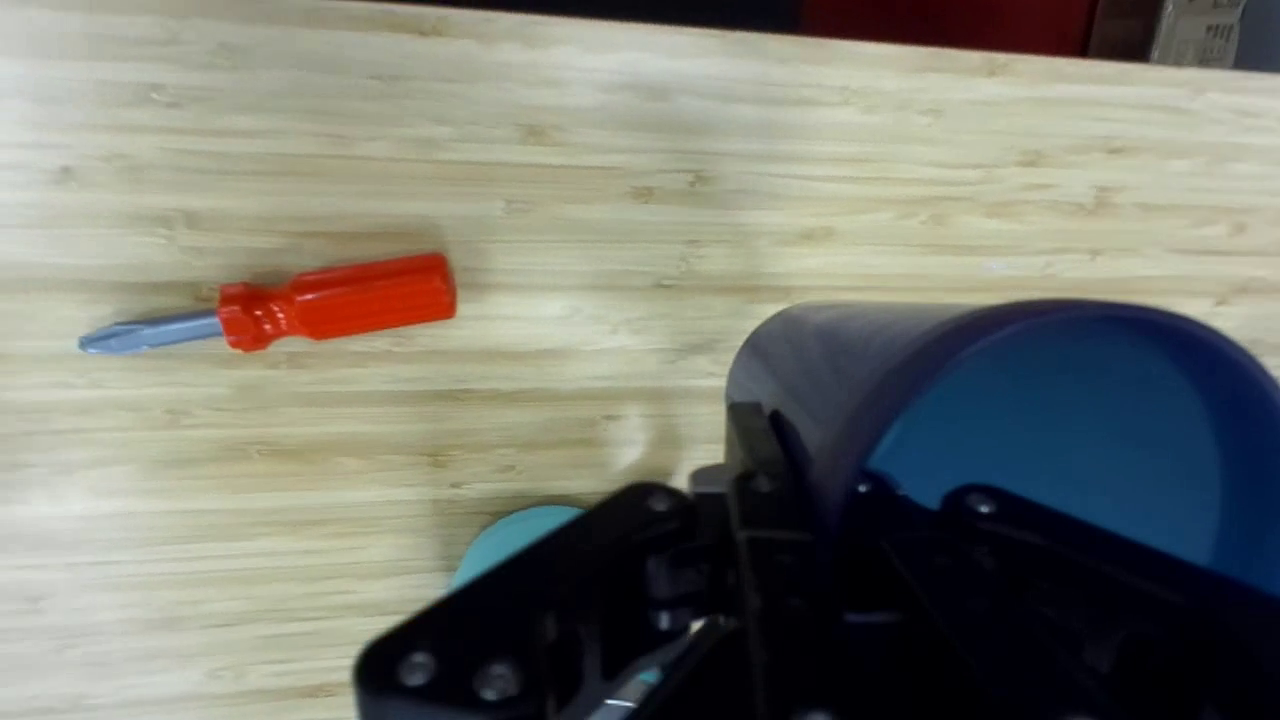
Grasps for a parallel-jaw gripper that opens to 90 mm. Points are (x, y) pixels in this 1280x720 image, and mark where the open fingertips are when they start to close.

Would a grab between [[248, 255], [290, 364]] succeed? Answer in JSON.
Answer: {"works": true}

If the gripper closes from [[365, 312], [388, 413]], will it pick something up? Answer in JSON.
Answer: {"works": false, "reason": "finger_hits_object"}

